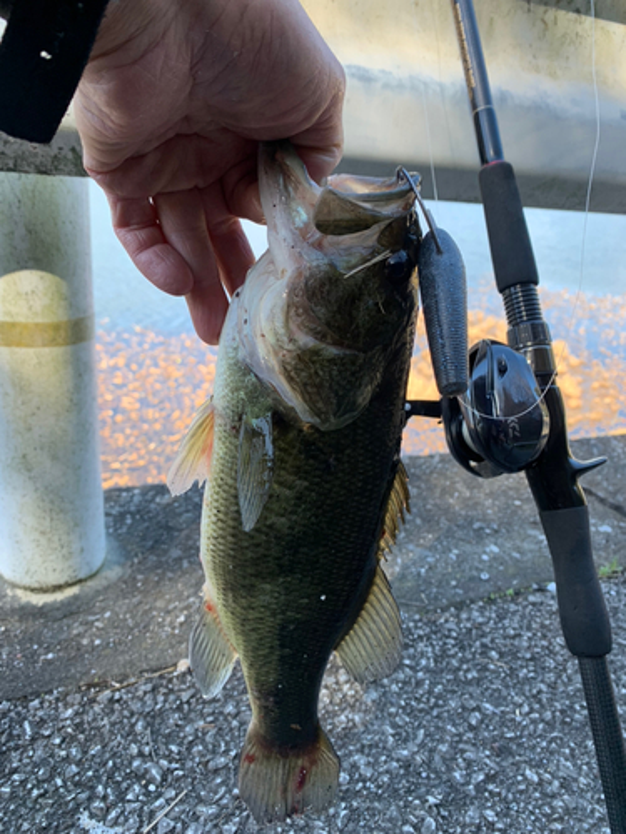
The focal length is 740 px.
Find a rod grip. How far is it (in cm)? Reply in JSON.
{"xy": [506, 227], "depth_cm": 37.4}
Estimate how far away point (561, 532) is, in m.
0.358
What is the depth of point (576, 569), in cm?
35.6
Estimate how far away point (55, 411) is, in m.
0.516
